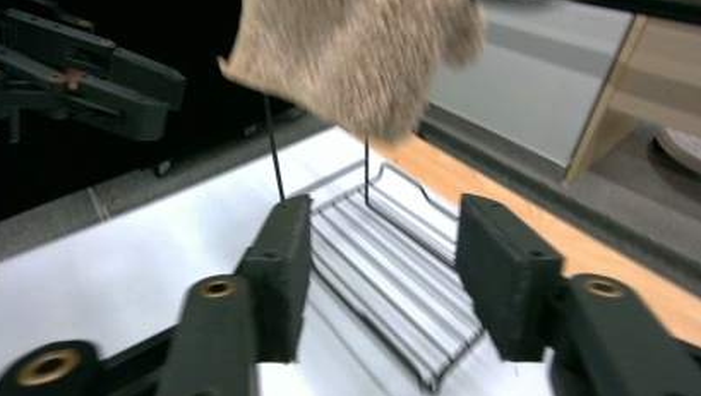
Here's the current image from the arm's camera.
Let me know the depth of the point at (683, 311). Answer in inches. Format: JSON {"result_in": 13.6}
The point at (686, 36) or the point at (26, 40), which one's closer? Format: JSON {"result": "point at (26, 40)"}
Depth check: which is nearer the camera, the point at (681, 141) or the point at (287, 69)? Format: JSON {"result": "point at (287, 69)"}
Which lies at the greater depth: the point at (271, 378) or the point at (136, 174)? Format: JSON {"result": "point at (136, 174)"}
